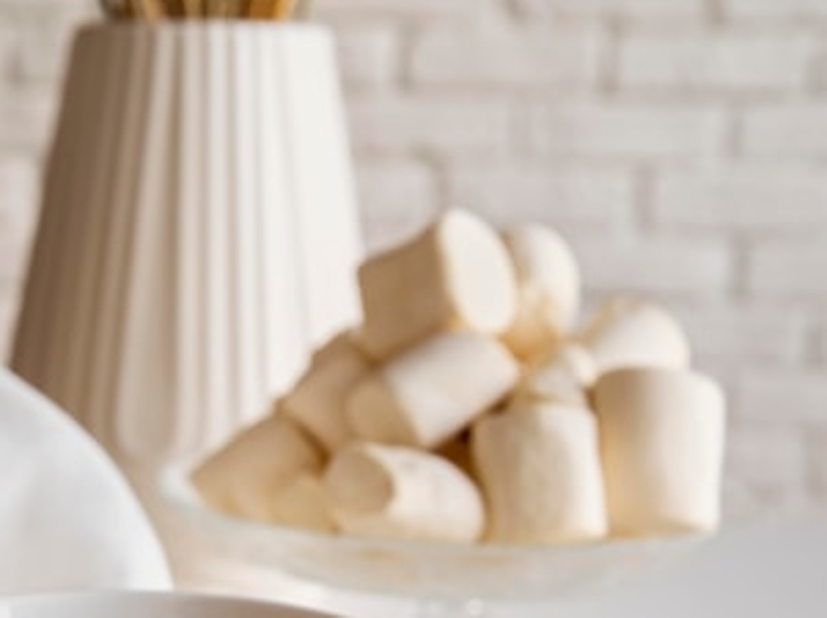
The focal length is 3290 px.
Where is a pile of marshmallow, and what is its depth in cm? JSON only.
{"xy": [484, 407], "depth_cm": 82.3}
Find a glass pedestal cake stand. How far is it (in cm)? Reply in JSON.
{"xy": [424, 602], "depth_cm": 81.7}
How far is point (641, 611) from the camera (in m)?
0.91
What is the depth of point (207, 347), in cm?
100.0
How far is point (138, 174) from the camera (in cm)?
100.0
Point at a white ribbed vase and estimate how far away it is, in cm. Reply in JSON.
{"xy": [188, 229], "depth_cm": 100.1}
